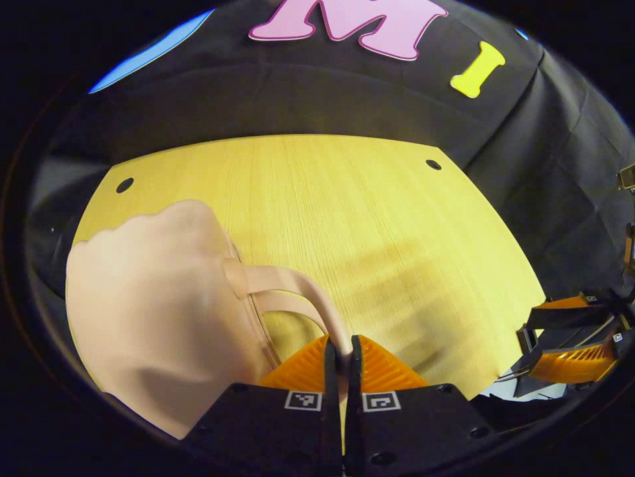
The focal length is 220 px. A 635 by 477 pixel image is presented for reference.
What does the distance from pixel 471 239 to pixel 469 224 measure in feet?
0.14

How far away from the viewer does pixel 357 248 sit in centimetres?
27.2

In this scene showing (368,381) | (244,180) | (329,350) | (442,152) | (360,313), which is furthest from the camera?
(442,152)

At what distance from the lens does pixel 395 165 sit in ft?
1.28

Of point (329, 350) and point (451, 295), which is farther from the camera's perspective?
point (451, 295)

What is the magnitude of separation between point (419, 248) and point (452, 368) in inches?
8.18

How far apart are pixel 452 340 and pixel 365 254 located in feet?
0.60

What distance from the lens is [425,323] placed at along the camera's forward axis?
221 millimetres

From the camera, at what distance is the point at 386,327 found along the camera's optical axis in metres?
0.22

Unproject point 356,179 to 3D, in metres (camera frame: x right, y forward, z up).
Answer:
(0.065, 0.345, 0.114)

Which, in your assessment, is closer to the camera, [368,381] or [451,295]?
[368,381]

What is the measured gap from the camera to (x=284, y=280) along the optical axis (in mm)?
149

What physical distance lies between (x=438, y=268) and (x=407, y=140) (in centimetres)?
39.8

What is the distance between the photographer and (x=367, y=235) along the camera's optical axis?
0.29 metres

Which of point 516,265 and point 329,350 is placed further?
point 516,265

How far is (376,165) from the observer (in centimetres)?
37.9

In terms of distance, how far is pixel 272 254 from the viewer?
24.9 centimetres

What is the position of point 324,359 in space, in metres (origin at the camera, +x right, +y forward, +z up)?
(0.002, 0.096, -0.073)

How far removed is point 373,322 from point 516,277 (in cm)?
35.5

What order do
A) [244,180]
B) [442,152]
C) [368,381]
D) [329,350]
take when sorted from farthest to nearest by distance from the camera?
[442,152]
[244,180]
[329,350]
[368,381]

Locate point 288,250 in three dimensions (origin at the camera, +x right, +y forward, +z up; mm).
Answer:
(-36, 255, -17)

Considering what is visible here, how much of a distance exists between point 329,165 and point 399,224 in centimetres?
16.8

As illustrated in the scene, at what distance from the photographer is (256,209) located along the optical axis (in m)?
0.28
